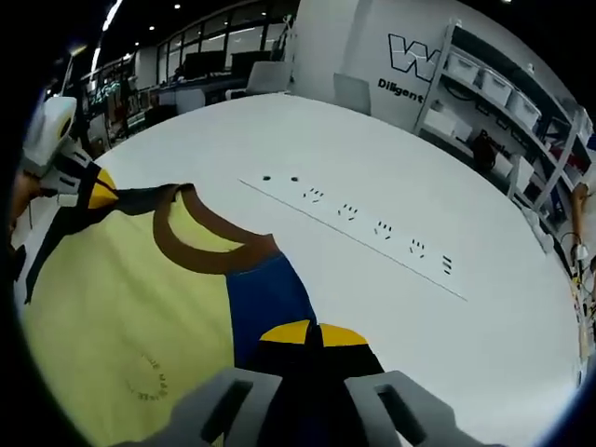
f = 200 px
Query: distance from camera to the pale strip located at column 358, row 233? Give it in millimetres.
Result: Its depth is about 188 millimetres.
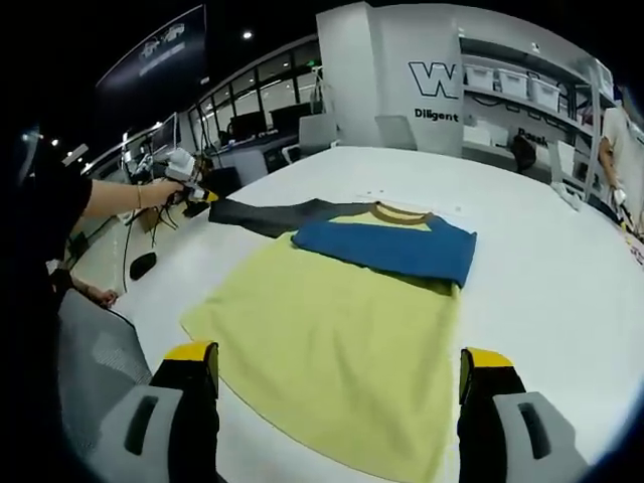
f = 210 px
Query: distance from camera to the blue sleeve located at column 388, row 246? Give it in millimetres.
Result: Its depth is about 339 millimetres.
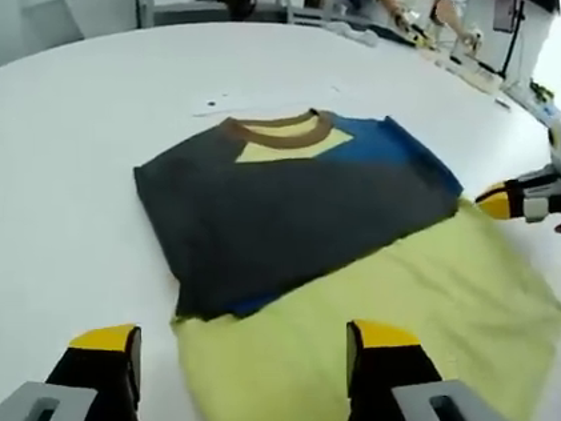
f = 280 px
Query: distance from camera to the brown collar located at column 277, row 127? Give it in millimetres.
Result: Its depth is about 316 millimetres.
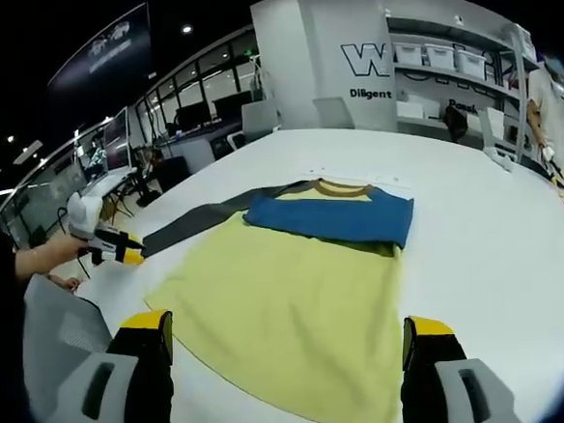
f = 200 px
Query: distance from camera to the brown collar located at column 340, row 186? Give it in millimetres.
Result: Its depth is about 451 millimetres.
